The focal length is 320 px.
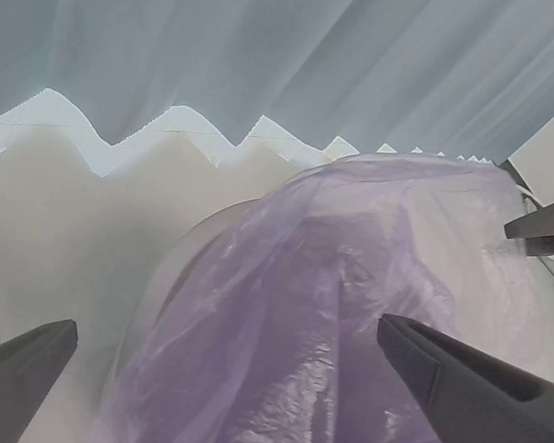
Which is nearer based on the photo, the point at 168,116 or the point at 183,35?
the point at 183,35

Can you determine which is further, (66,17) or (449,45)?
(449,45)

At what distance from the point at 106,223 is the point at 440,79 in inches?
26.56

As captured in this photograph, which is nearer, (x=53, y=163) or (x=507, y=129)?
(x=53, y=163)

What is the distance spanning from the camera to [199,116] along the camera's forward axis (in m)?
0.516

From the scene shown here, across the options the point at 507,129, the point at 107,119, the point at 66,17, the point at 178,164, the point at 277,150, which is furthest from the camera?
the point at 507,129

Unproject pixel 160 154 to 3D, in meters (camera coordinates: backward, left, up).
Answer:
(-0.472, 0.179, 0.102)

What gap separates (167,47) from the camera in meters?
0.310

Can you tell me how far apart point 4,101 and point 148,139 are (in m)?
0.222

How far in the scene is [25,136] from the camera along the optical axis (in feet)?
1.117

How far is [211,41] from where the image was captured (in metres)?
0.403

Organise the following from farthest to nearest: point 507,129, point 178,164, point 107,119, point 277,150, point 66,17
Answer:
point 507,129, point 277,150, point 178,164, point 107,119, point 66,17

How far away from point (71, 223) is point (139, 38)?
0.748 ft

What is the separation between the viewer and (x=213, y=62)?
433 mm

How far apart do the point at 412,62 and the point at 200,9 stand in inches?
17.93

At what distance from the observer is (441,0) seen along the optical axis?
422mm

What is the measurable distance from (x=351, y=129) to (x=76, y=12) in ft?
1.917

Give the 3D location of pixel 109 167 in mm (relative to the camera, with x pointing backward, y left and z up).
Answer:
(-404, 229, 70)

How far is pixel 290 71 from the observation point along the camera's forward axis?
42.5 centimetres

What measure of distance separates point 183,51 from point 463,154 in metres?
1.132

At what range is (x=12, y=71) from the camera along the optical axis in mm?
267

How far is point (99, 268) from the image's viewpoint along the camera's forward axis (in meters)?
0.336

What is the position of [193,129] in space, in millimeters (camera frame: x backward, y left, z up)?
(-529, 141, 157)
